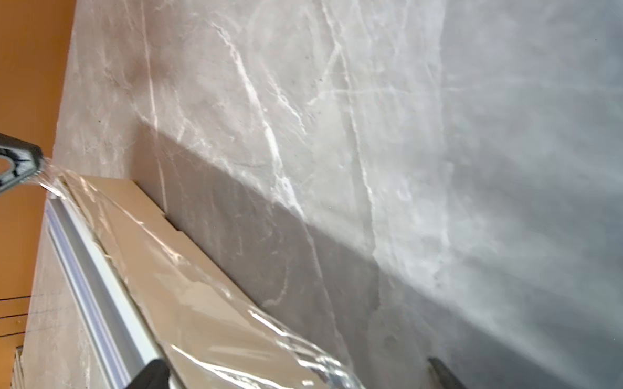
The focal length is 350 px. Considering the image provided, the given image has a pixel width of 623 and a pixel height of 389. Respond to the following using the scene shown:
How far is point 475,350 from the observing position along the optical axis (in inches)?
4.79

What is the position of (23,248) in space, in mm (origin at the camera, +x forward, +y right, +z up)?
(627, -532, -93)

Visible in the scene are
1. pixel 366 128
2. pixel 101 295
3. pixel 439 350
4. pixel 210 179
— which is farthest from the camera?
pixel 210 179

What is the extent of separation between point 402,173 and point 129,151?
28.9 cm

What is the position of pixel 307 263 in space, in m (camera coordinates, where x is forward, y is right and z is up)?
(0.173, -0.003, -0.031)

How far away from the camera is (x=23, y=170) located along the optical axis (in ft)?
0.716

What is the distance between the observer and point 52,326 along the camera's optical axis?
1.621ft

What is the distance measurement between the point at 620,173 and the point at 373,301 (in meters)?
0.088

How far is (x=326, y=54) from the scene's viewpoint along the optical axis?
17.1cm

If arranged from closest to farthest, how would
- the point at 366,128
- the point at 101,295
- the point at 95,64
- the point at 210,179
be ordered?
the point at 366,128 < the point at 101,295 < the point at 210,179 < the point at 95,64

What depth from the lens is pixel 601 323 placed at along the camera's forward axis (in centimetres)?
10.1

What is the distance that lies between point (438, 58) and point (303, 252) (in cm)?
9.9

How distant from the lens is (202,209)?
24.0cm

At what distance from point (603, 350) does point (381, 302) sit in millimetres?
67

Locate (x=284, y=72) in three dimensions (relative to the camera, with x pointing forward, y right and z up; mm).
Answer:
(191, -16, 63)

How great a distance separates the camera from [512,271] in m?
0.115

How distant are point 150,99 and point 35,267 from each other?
0.478m

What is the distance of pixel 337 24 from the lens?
6.59 inches

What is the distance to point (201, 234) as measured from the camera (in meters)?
0.238

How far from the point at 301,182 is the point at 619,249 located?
119 millimetres

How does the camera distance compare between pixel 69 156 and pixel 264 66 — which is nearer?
pixel 264 66

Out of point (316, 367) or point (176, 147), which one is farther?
point (176, 147)

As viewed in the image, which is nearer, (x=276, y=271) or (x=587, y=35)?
(x=587, y=35)
